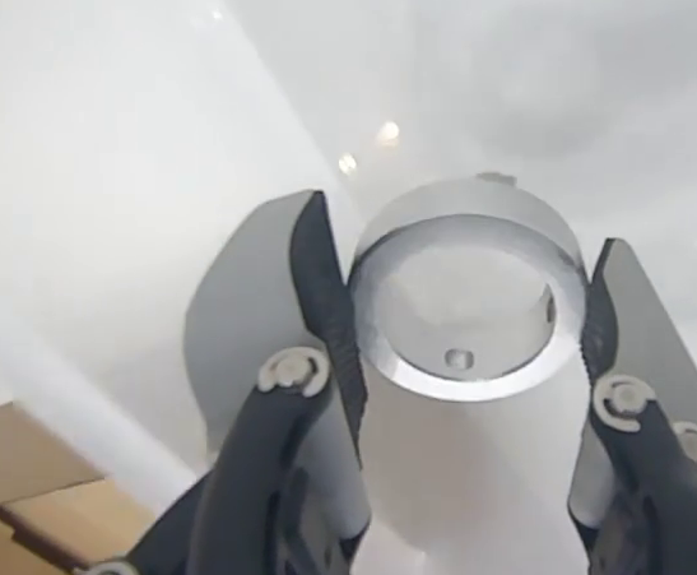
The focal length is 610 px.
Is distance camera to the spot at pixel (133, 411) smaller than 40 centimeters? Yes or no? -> yes
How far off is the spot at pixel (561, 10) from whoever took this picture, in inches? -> The spot at pixel (561, 10) sits about 5.3 inches away.
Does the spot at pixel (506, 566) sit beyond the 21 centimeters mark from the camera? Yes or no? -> yes
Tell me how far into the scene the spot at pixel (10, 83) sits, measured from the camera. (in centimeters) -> The camera is 18.0 centimeters from the spot at pixel (10, 83).
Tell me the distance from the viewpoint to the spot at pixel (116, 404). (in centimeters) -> Close to 27.3 centimeters.
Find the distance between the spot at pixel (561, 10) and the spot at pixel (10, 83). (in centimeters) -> Close to 15.2 centimeters.
